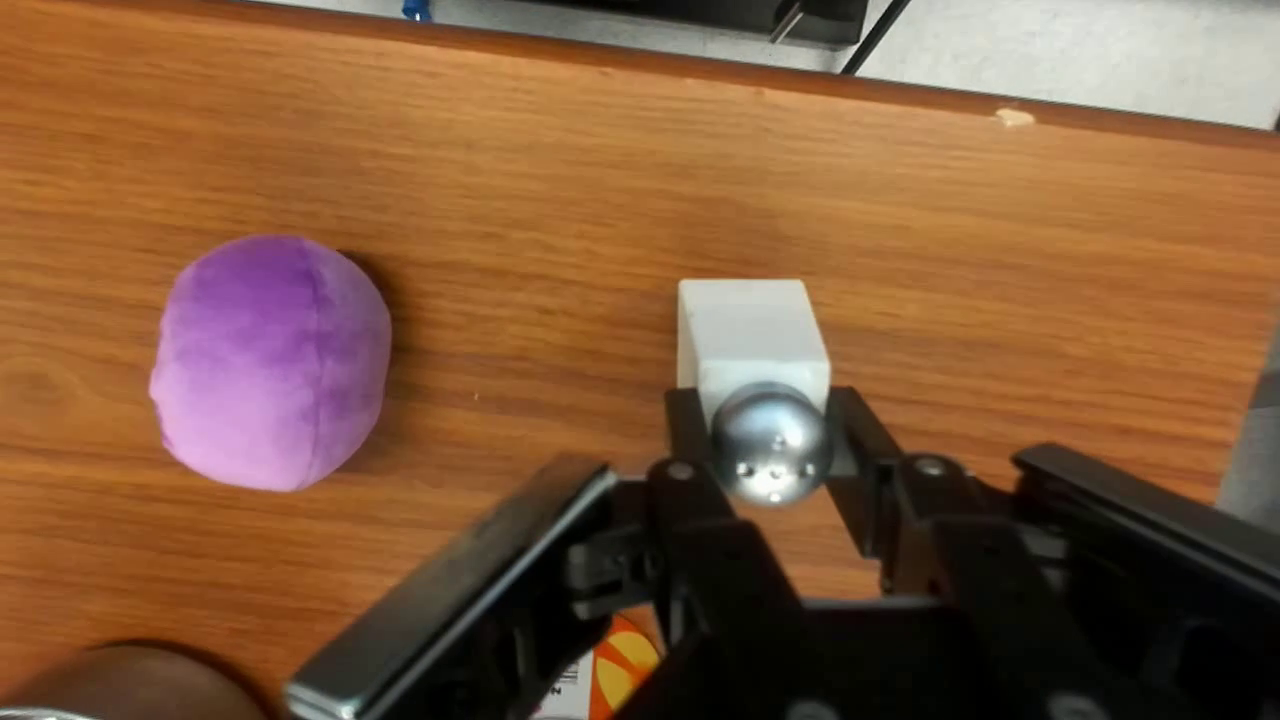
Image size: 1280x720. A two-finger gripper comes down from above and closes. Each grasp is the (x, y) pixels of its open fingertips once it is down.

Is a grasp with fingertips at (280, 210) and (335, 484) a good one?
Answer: Yes

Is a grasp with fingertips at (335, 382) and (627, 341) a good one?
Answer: No

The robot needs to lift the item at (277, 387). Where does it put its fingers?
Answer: [[226, 209], [341, 491]]

